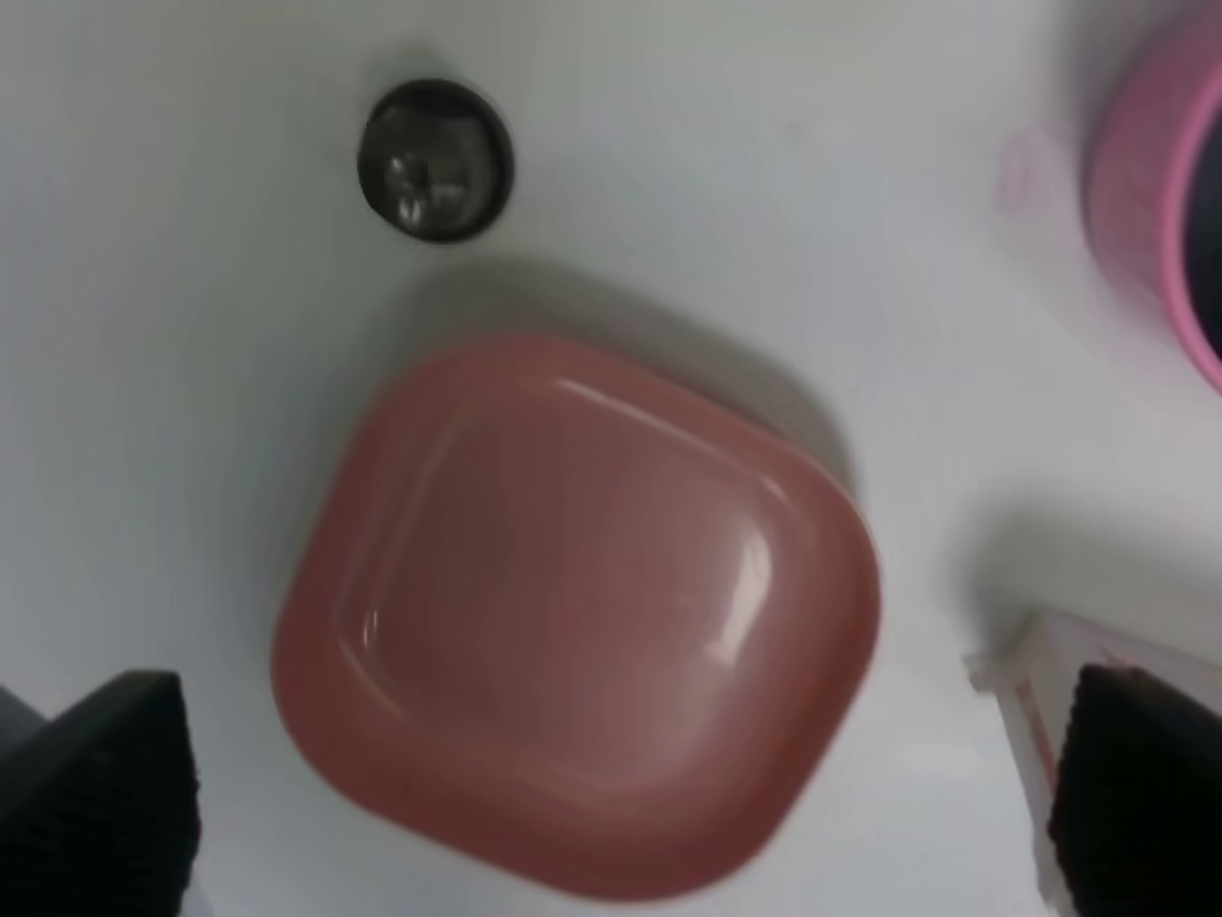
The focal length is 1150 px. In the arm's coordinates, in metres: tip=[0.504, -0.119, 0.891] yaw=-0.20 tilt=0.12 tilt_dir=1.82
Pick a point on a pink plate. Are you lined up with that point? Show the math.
Pink plate: at (575, 619)
Going straight down, the gripper lands at: (660, 405)
Offset right in the image ≈ -0.022 m
Offset up in the image ≈ -0.058 m
Image right, in the arm's axes = (cos(yaw), sin(yaw)) = (cos(-0.20), sin(-0.20)) = (0.980, -0.199)
Image up, in the arm's axes = (-sin(yaw), cos(yaw)) = (0.199, 0.980)
Move = offset right × image right + offset up × image up = -0.022 × (0.980, -0.199) + (-0.058) × (0.199, 0.980) = (-0.033, -0.052) m
New position = tip + move = (0.504, -0.119) + (-0.033, -0.052) = (0.471, -0.171) m
Distance to move = √((-0.033)² + (-0.052)²) = 0.062 m
Lined up (within 0.02 m)? 0.062 ≥ 0.02, so no
